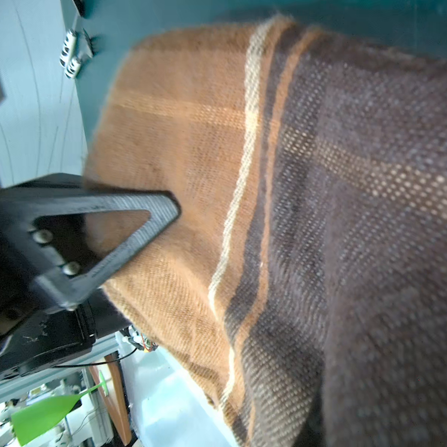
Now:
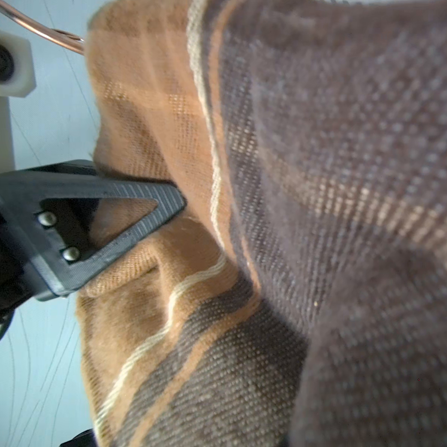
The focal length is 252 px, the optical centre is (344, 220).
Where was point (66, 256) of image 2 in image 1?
moved
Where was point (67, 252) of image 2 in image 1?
moved
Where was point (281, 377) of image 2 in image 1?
moved
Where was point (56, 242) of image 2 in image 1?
moved
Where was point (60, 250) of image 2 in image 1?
moved
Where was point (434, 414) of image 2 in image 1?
moved
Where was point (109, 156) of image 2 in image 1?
moved
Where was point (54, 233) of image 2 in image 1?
moved
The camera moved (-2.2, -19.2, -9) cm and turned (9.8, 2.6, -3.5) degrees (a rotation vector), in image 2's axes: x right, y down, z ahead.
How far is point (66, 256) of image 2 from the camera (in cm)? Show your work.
Same point in image 1: it moved, so can't triangulate
Depth by eye ~ 13.1 cm
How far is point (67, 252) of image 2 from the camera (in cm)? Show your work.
Same point in image 1: it moved, so can't triangulate
Depth by eye ~ 13.1 cm
